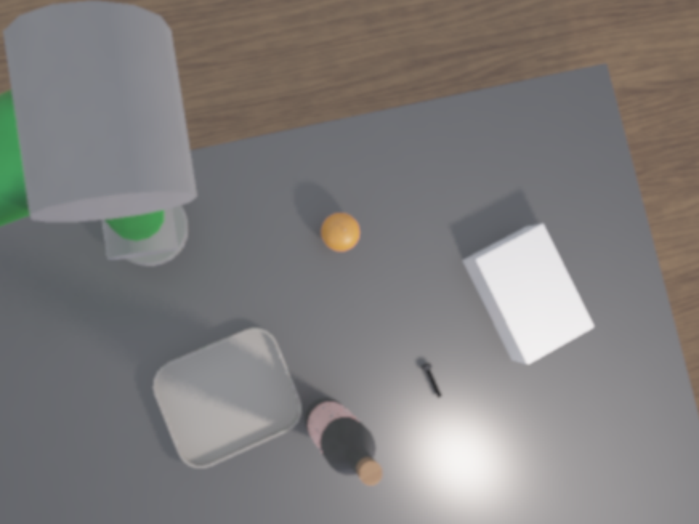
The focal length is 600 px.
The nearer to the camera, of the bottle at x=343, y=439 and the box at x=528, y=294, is the bottle.
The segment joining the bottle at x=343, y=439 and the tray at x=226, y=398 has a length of 26.5 cm.
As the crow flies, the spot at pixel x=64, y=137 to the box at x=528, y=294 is 92.5 cm.
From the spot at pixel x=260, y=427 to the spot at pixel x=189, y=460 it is 13.0 cm.
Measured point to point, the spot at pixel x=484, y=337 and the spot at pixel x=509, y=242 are 18.1 cm apart.
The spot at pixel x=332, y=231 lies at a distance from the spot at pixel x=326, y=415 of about 30.1 cm.
